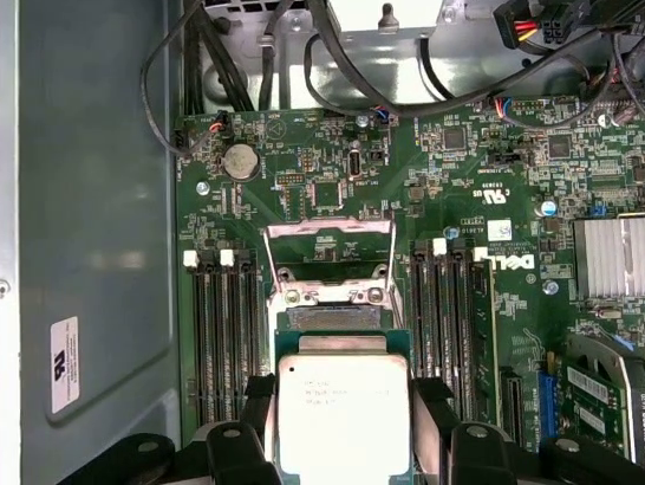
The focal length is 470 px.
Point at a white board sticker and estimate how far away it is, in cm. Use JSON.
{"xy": [64, 331], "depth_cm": 16.3}
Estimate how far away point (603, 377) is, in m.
0.203
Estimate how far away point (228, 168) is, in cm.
26.9
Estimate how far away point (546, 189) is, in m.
0.261
